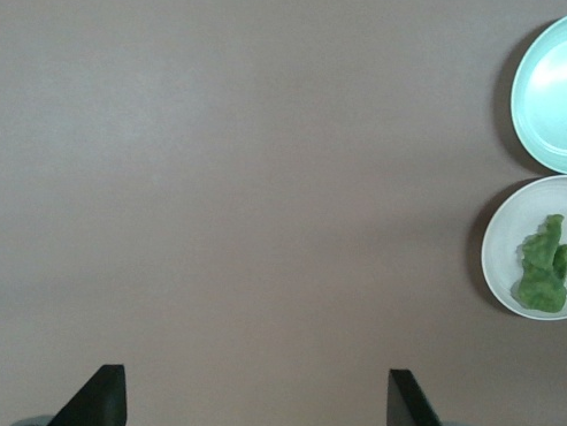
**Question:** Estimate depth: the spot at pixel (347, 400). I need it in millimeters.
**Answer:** 653 mm

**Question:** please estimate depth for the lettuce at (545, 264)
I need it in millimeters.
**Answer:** 569 mm

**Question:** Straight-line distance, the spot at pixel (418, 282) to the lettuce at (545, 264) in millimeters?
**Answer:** 162 mm

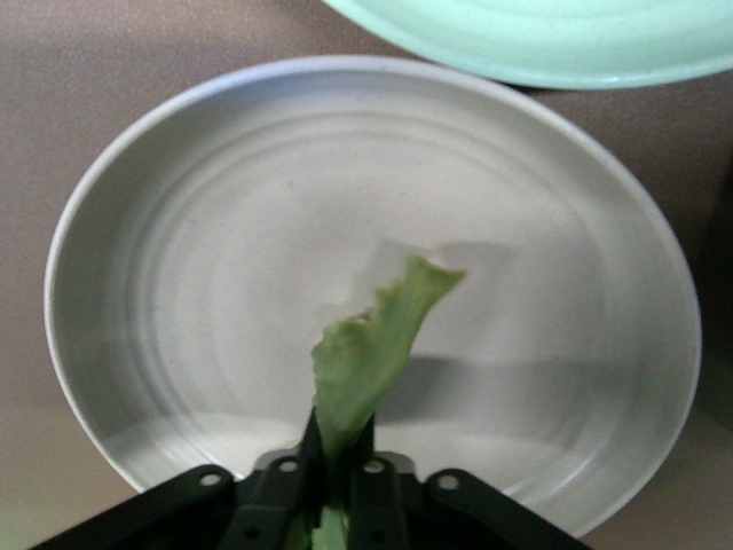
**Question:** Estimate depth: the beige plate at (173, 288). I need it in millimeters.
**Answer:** 146 mm

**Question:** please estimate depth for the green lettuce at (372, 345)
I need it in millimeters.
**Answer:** 141 mm

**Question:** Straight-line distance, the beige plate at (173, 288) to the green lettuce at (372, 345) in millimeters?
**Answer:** 68 mm

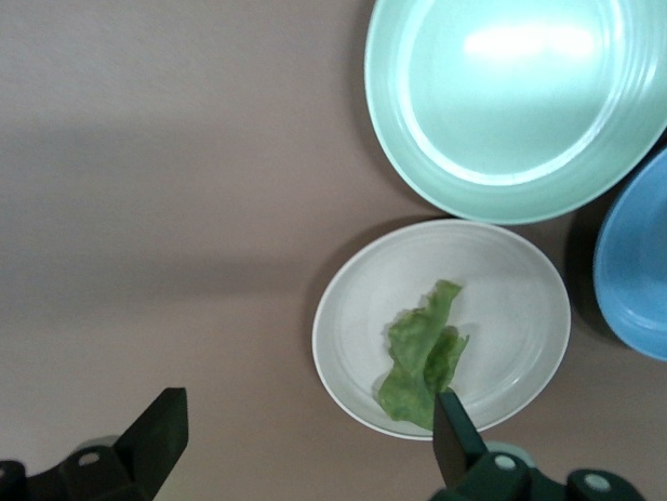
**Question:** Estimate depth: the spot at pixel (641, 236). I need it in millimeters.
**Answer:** 300 mm

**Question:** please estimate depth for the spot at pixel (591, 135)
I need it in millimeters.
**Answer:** 277 mm

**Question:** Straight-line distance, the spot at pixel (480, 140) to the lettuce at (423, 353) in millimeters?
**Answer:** 155 mm

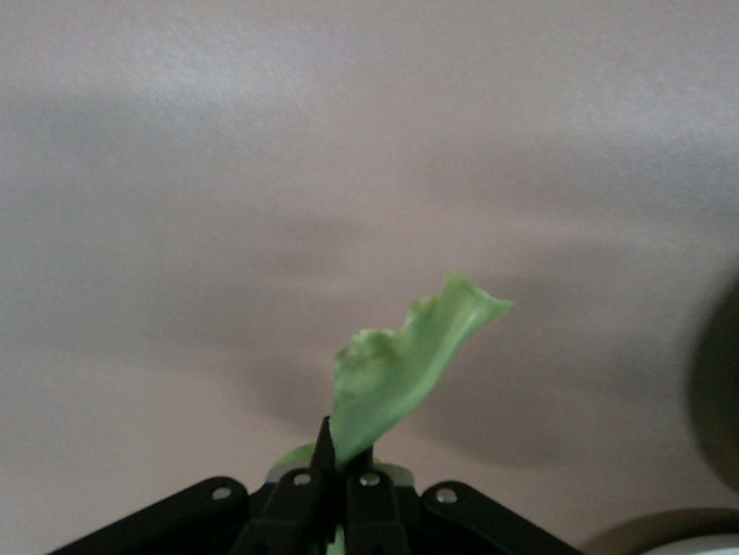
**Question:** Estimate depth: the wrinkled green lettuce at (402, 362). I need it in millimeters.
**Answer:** 129 mm

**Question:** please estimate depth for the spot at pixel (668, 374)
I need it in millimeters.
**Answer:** 239 mm

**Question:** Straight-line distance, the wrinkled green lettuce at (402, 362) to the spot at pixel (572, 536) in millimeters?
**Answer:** 231 mm

